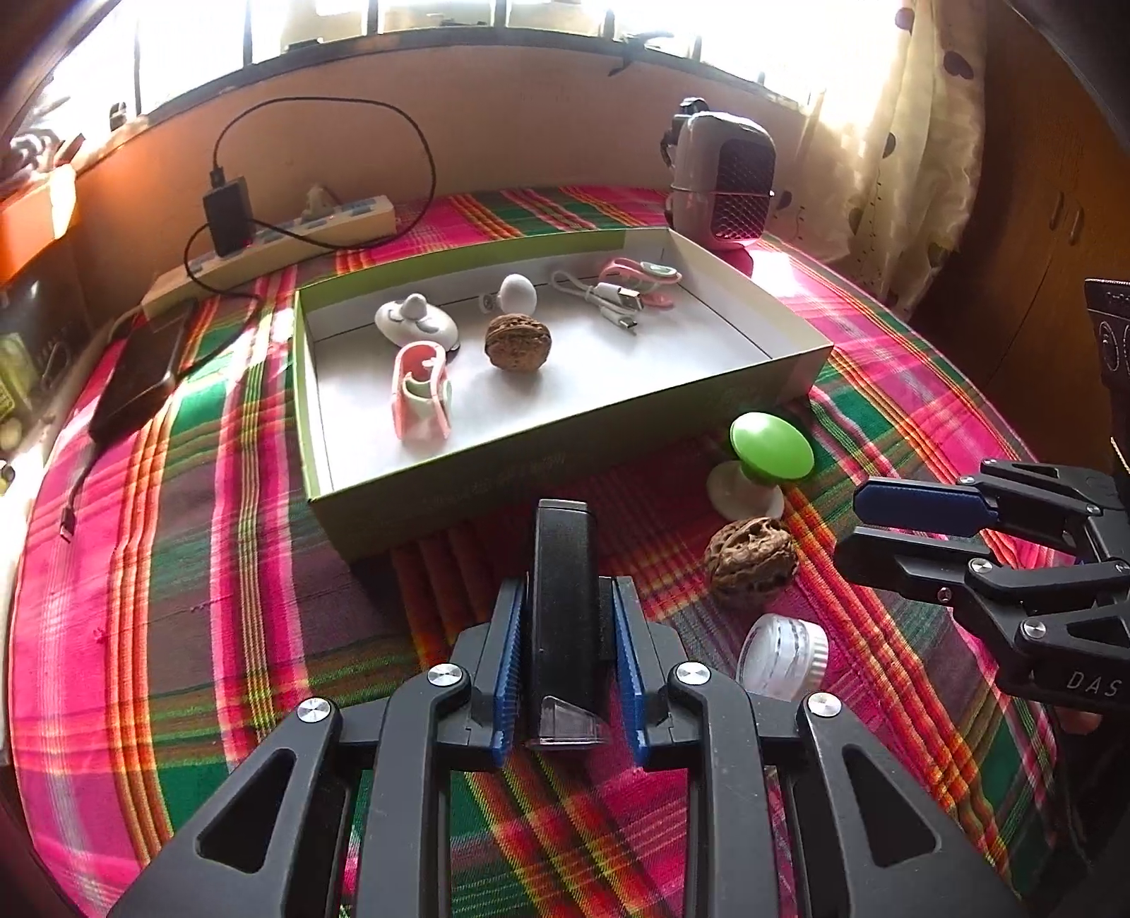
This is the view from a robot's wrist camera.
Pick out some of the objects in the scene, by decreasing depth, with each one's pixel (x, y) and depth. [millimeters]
white power strip: [270, 251], 269 mm
pink plastic clip: [647, 278], 237 mm
white USB cable: [620, 305], 230 mm
white plastic hook: [516, 294], 207 mm
green cardboard box: [605, 394], 193 mm
brown walnut: [519, 342], 179 mm
pink plastic clip: [421, 390], 166 mm
green knob: [770, 450], 138 mm
brown walnut: [755, 557], 116 mm
clear plastic bottle cap: [782, 657], 99 mm

